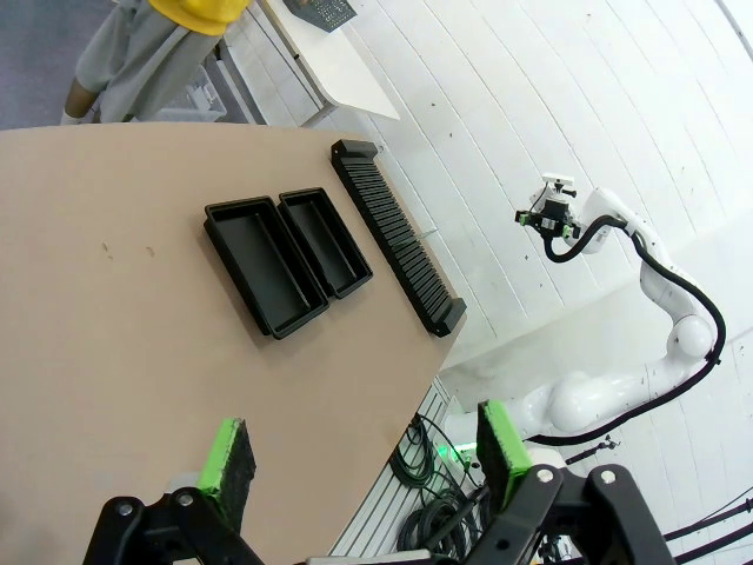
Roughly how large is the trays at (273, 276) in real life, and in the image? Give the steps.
Actual size ≈ 19.1 cm
Edges: (232, 201), (300, 326)
Size in pixels = √((300 - 232)² + (326 - 201)²) = 142 px
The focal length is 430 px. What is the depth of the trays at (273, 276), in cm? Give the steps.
Depth = focal length × actual size / size in pixels = 430 × 19.1 / 142 = 57.8 cm
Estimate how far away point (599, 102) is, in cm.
164.8
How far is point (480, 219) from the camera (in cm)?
201.6
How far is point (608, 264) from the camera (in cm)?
179.7
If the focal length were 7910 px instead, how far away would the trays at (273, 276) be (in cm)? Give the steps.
Depth = focal length × actual size / size in pixels = 7910 × 19.1 / 142 = 1064.0 cm
